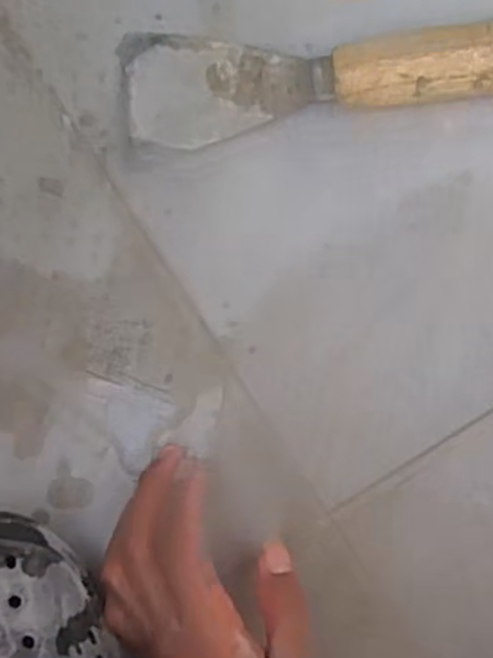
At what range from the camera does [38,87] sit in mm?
437

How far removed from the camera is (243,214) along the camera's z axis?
1.394ft

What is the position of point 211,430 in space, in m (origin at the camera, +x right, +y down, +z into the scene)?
(-0.018, 0.052, 0.430)

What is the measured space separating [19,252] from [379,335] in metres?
0.189

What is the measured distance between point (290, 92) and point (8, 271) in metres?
0.168

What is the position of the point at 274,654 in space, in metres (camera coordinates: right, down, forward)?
(0.013, 0.151, 0.382)

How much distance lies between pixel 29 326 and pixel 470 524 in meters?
0.246

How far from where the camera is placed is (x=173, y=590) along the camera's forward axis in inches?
14.80

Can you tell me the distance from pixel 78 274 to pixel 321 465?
6.23 inches

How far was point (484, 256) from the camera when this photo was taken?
0.420 metres

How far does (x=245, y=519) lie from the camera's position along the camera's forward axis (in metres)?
0.424

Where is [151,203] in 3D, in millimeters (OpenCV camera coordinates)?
(-48, -63, 432)

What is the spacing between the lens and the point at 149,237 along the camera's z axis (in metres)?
0.433

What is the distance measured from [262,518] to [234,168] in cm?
17.5

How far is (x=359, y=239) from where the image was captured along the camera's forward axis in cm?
42.4

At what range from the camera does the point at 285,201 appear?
422mm

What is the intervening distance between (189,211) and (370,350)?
0.115 m

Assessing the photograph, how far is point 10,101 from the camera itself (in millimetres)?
438
